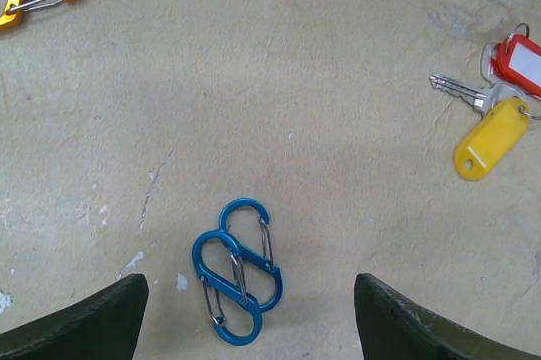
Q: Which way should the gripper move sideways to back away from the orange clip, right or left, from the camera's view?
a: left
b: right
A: b
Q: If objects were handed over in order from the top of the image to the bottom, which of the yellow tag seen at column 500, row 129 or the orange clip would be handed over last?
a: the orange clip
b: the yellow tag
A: b
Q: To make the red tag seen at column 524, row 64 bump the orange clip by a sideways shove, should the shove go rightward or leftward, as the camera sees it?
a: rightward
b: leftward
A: b
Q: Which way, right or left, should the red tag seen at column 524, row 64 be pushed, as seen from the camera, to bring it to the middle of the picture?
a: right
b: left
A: b
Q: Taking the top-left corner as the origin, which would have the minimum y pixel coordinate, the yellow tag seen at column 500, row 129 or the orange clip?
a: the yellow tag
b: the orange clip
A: b
